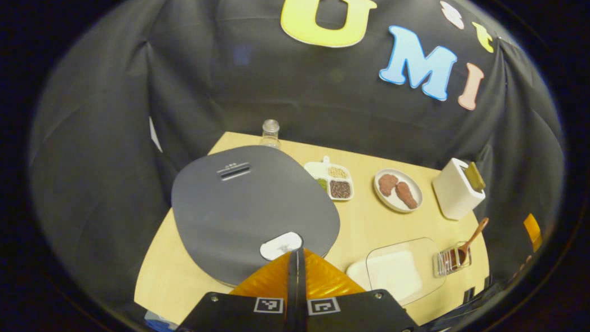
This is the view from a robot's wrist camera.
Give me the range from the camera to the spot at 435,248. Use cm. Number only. 38.5
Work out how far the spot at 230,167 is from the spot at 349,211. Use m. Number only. 0.375
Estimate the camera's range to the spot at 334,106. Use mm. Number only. 676
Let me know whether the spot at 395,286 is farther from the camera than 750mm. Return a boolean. False
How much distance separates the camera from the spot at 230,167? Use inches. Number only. 11.8
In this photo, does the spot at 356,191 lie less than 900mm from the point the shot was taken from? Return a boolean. True
